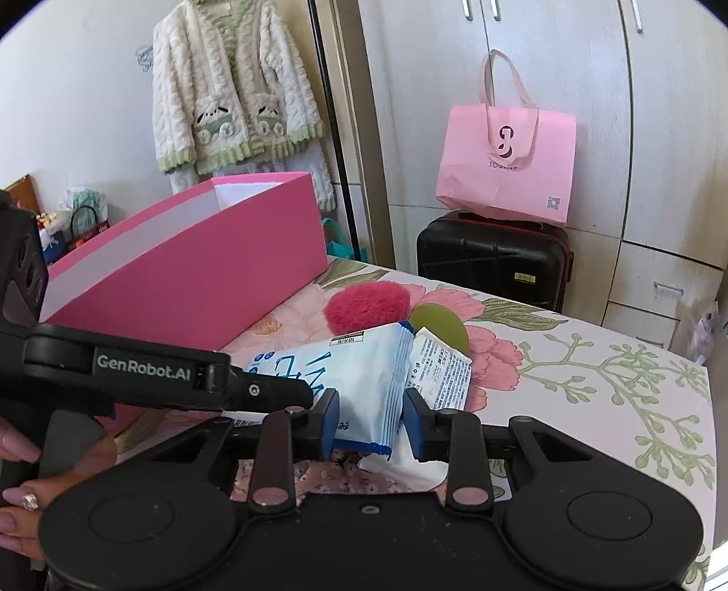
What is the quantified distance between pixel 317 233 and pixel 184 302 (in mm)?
157

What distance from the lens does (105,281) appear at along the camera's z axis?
0.578ft

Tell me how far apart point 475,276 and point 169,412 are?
2.188 ft

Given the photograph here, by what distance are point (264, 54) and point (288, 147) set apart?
355mm

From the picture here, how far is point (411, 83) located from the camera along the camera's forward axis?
745mm

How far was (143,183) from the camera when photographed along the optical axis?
47.03 inches

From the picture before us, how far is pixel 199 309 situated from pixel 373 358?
173 mm

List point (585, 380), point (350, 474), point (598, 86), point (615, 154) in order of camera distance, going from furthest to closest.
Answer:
point (615, 154) → point (598, 86) → point (585, 380) → point (350, 474)

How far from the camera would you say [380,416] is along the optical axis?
0.437 ft

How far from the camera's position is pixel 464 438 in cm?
8.2

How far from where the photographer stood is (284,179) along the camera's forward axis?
326 millimetres

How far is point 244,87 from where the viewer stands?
823 mm

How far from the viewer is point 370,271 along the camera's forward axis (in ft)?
1.16

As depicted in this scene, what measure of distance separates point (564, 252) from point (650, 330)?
43.5cm

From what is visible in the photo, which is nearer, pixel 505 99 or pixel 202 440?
pixel 202 440

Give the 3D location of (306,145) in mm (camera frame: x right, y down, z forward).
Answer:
(-222, -628, 1074)

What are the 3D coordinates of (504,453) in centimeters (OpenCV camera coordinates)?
(3.6, 3.5, 8.0)

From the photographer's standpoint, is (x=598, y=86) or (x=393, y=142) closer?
(x=598, y=86)

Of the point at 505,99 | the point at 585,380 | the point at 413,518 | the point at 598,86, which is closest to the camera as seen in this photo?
the point at 413,518

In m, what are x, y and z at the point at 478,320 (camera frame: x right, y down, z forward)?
(0.088, -0.001, 0.264)

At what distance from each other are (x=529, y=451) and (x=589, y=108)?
2.769 ft

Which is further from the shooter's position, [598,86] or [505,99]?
[505,99]

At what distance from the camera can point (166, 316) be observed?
0.23 metres
